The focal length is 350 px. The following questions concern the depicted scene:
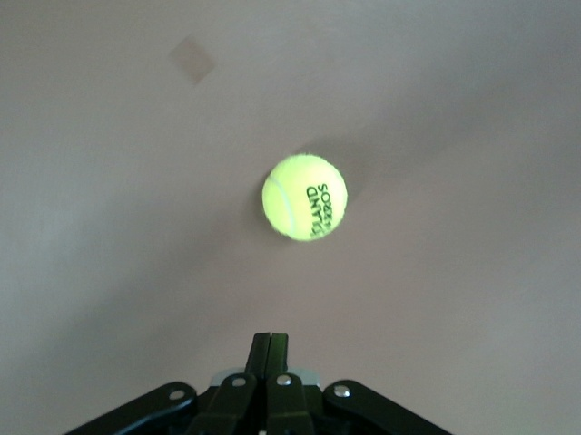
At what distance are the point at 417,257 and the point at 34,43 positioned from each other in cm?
37.0

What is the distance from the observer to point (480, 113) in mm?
325

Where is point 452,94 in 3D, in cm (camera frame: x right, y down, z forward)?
(14.4, -11.5, 31.6)

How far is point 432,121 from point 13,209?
1.203 feet

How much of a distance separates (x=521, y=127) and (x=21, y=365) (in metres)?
0.519

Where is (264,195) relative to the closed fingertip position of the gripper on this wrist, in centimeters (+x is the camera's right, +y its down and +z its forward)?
(-1.3, -8.3, 11.9)

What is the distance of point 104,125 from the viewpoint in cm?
27.9

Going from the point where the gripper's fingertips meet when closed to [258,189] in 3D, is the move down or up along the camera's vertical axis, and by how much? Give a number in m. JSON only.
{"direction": "up", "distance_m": 0.090}

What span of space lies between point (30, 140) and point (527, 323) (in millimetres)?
525

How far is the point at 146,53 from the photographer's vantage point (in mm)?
270

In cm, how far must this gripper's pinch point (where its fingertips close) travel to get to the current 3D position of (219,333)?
19.5

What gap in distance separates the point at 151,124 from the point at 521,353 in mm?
468

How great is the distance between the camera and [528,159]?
1.132 ft

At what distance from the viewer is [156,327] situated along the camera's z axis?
0.331m

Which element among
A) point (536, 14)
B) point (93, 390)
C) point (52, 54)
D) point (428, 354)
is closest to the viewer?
point (52, 54)

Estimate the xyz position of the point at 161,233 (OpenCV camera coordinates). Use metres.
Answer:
(-0.116, 0.010, 0.308)

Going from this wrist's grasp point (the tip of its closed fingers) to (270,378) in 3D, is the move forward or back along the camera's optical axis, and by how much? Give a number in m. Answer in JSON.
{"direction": "back", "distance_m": 0.045}

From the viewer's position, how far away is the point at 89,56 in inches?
10.42

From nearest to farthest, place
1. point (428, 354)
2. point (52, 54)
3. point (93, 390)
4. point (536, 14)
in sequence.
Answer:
1. point (52, 54)
2. point (536, 14)
3. point (93, 390)
4. point (428, 354)

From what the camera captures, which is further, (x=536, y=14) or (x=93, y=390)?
(x=93, y=390)

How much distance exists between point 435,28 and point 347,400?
0.311 metres

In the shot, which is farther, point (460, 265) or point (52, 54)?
point (460, 265)

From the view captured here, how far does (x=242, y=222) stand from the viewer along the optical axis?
31.8cm

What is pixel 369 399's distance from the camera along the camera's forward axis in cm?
10.5

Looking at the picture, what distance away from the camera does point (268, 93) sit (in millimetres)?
292

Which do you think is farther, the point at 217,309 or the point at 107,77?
the point at 217,309

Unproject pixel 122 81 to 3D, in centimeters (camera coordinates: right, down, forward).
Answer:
(-13.4, -11.0, 27.2)
